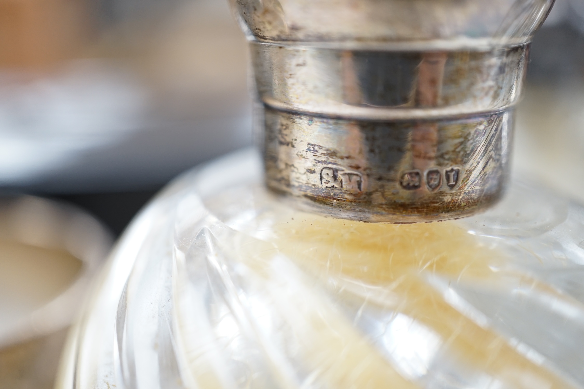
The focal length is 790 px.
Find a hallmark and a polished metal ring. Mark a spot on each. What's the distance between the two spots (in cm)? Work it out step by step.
Hallmark: at (430, 178), depth ≈ 8.1 cm
Polished metal ring: at (389, 128), depth ≈ 7.9 cm
Gap in the image plane ≈ 0.7 cm
Depth gap = 8.1 - 7.9 = 0.2 cm
Straight-line distance = √(gap in the image plane² + depth gap²) = √(0.7² + 0.2²) = 0.7 cm
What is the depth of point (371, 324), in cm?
7.9
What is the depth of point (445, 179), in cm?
8.1
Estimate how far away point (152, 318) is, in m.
0.086
